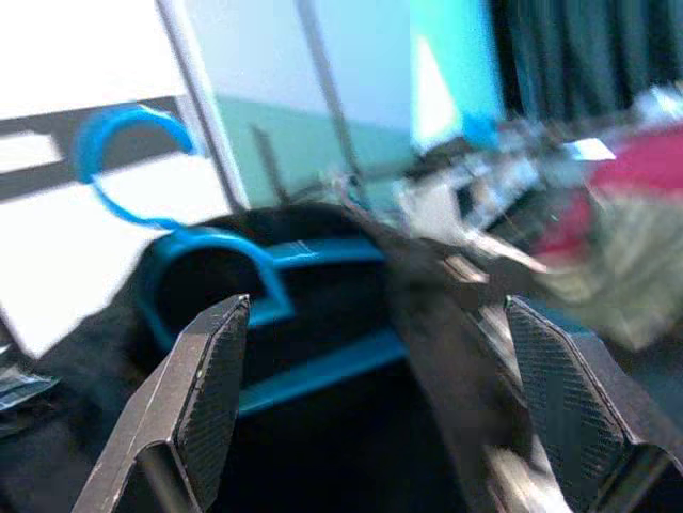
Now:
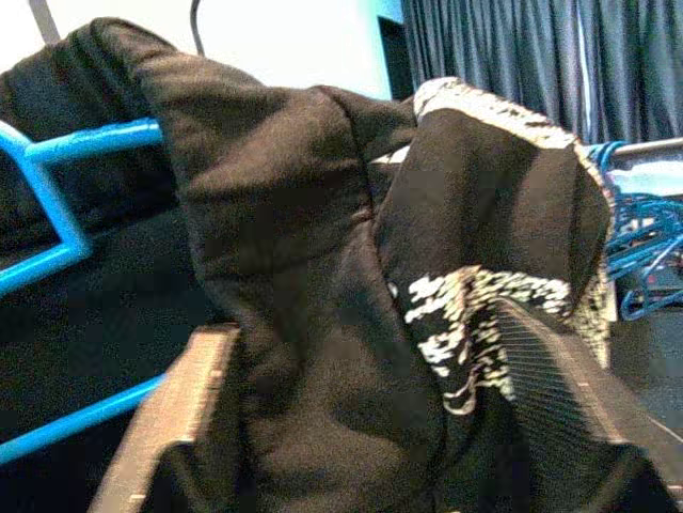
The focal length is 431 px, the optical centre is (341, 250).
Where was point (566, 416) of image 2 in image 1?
on the gripper
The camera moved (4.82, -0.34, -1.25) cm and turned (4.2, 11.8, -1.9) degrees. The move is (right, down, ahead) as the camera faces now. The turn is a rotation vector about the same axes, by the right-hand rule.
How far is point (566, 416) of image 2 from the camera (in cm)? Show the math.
In image 1: it moves with the camera, so can't triangulate
Depth ≈ 7.5 cm
